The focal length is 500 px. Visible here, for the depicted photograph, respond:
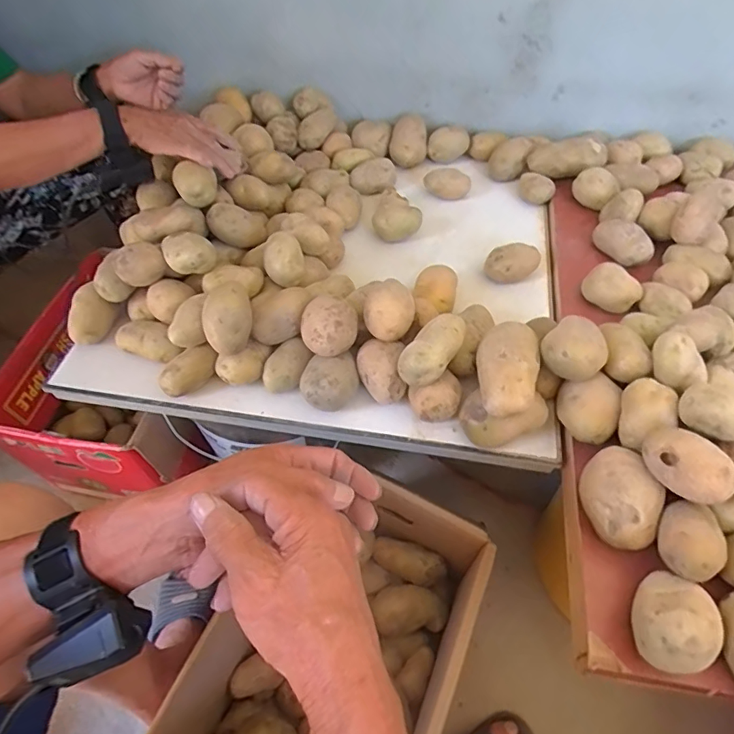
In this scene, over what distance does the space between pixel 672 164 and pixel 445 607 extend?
0.744 metres

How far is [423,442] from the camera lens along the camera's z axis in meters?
0.540

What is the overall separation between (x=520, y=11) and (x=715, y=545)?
0.703 m

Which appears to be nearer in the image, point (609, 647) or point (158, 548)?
point (158, 548)

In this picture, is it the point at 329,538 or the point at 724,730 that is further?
the point at 724,730

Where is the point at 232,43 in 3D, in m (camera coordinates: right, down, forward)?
(-0.211, -0.508, 0.783)

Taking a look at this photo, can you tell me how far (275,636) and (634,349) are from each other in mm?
425

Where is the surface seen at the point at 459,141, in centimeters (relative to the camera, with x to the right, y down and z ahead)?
(15.3, -37.2, 82.1)

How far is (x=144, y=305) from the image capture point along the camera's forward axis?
591mm

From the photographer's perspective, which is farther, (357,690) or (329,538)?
(329,538)

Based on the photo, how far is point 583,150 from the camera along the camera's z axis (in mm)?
725

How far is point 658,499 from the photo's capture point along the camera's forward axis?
16.96 inches

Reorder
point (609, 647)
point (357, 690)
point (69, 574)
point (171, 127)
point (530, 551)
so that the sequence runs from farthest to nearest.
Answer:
1. point (530, 551)
2. point (171, 127)
3. point (609, 647)
4. point (69, 574)
5. point (357, 690)

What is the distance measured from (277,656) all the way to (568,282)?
570mm

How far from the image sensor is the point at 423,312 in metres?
0.563

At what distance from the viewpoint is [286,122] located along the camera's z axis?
31.36 inches

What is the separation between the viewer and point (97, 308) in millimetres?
614

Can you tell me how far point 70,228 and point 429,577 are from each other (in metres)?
0.882

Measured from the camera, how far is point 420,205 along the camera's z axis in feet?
2.493

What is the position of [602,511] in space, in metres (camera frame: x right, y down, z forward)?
(0.207, 0.127, 0.436)

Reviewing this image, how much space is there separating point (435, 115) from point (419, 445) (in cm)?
59.5

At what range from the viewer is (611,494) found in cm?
43.6

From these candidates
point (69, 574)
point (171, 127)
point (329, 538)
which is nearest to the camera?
point (329, 538)
